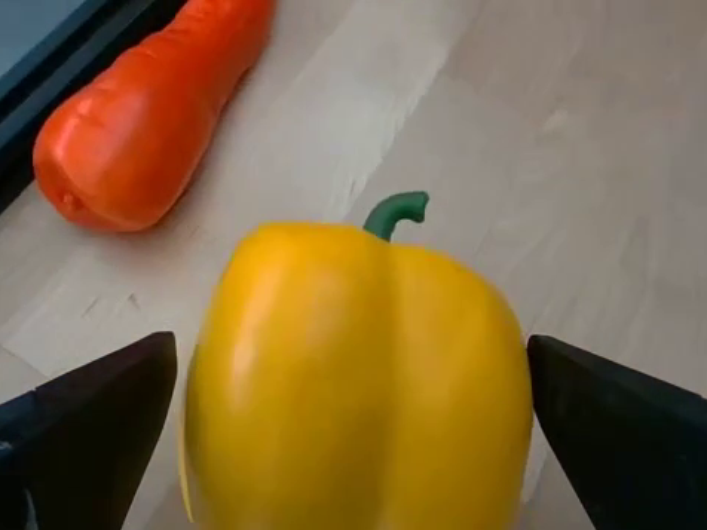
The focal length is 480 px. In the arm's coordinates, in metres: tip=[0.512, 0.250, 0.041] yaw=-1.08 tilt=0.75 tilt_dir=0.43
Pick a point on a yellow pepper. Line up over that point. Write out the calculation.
Yellow pepper: pixel (357, 422)
Going straight down, the gripper lands at: (354, 355)
Offset right in the picture ≈ -0.003 m
Offset up in the picture ≈ -0.016 m
Picture right, in the arm's axes = (cos(yaw), sin(yaw)) = (cos(-1.08), sin(-1.08)) = (0.471, -0.882)
Picture up, in the arm's axes = (-sin(yaw), cos(yaw)) = (0.882, 0.471)
Move = offset right × picture right + offset up × picture up = -0.003 × (0.471, -0.882) + (-0.016) × (0.882, 0.471) = (-0.016, -0.005) m
New position = tip + move = (0.512, 0.250) + (-0.016, -0.005) = (0.496, 0.245) m
Length of the move = √((-0.016)² + (-0.005)²) = 0.017 m
Lined up before moving (within 0.02 m)? 0.017 < 0.02, so yes
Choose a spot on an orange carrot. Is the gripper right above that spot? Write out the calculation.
Orange carrot: pixel (125, 134)
Going straight down, the gripper lands at: (354, 355)
Offset right in the picture ≈ -0.062 m
Offset up in the picture ≈ 0.064 m
Picture right, in the arm's axes = (cos(yaw), sin(yaw)) = (cos(-1.08), sin(-1.08)) = (0.471, -0.882)
Picture up, in the arm's axes = (-sin(yaw), cos(yaw)) = (0.882, 0.471)
Move = offset right × picture right + offset up × picture up = -0.062 × (0.471, -0.882) + 0.064 × (0.882, 0.471) = (0.027, 0.085) m
New position = tip + move = (0.512, 0.250) + (0.027, 0.085) = (0.539, 0.335) m
Length of the move = √(0.027² + 0.085²) = 0.089 m
Lined up (within 0.02 m)? 0.089 ≥ 0.02, so no
